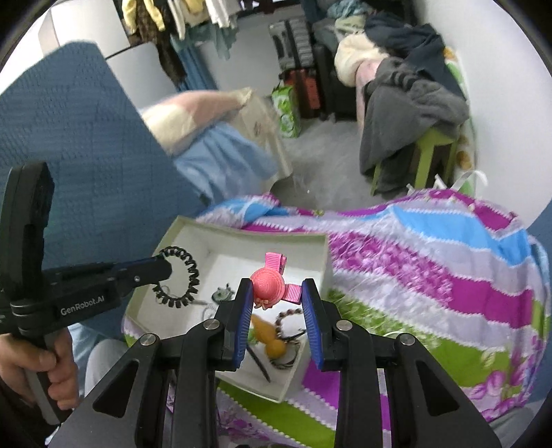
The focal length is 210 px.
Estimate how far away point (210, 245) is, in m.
0.37
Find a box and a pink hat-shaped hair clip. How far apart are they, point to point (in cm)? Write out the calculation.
Box: at (227, 254), depth ≈ 37.9 cm
Pink hat-shaped hair clip: at (271, 288), depth ≈ 12.3 cm
Difference in the image plane ≈ 8.5 cm
Depth difference = 37.9 - 12.3 = 25.6 cm
Straight-line distance = √(difference in the image plane² + depth difference²) = √(8.5² + 25.6²) = 27.0 cm
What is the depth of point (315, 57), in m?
1.05
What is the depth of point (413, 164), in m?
0.83
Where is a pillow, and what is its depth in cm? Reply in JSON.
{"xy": [175, 120], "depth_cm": 38.5}
